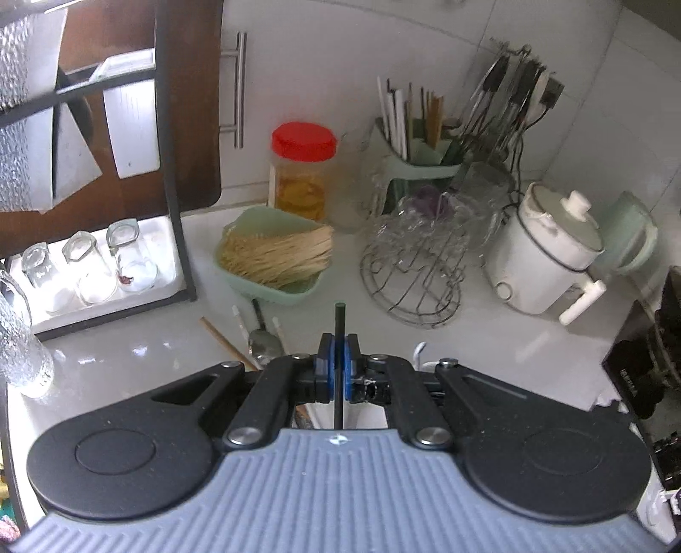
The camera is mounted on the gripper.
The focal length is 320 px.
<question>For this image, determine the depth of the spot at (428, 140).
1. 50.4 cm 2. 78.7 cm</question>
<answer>1. 50.4 cm</answer>
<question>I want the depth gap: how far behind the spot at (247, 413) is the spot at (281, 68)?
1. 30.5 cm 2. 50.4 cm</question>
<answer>1. 30.5 cm</answer>
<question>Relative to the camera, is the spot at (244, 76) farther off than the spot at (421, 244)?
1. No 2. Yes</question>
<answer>1. No</answer>
